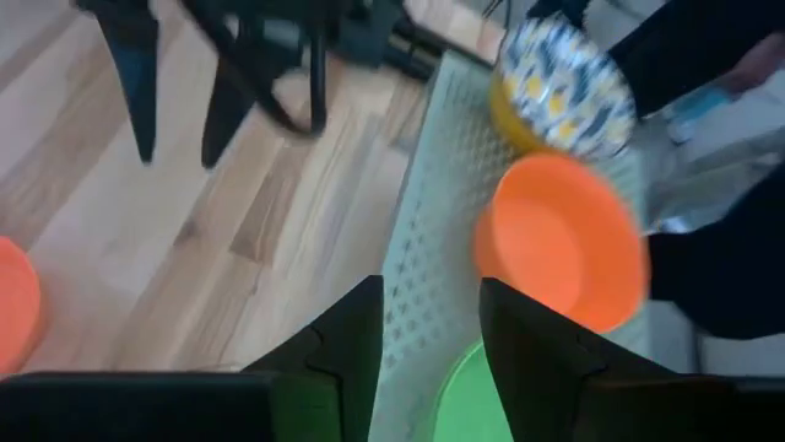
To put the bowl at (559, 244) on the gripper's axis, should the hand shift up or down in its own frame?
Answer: down
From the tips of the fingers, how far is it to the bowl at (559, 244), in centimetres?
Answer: 20.6 centimetres
